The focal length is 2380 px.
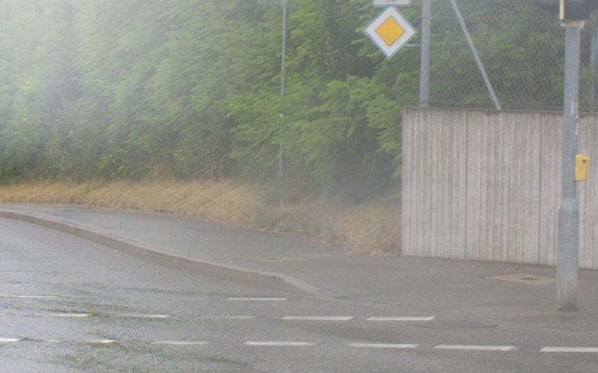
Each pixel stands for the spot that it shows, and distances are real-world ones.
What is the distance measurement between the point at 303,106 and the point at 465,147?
6983 mm

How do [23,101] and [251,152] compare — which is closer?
[251,152]

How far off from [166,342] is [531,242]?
23.3 ft

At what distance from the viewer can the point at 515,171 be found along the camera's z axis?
915 inches

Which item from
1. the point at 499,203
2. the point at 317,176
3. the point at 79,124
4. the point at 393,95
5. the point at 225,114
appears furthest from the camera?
the point at 79,124

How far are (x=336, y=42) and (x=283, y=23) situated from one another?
758 cm

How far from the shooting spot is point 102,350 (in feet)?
52.1

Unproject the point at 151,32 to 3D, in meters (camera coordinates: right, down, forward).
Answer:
(-3.02, -3.13, 48.67)

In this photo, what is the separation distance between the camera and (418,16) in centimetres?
2478

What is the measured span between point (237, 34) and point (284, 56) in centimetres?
471

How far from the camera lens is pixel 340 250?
2595 centimetres

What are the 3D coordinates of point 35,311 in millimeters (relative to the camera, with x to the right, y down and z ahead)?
(-2125, 1007, 19144)

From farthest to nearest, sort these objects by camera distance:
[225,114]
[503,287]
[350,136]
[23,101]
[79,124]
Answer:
[23,101] → [79,124] → [225,114] → [350,136] → [503,287]

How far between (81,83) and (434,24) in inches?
1349

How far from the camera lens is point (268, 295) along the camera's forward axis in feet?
69.5

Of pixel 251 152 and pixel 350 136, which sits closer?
pixel 350 136

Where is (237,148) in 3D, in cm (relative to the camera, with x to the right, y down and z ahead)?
(-103, -64, 4015)

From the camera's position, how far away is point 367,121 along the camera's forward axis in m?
29.6

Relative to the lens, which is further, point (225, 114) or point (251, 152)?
point (225, 114)

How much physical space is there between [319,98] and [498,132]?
8049mm

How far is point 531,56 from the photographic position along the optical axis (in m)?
25.6

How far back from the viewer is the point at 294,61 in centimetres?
3679

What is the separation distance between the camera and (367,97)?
95.7 feet
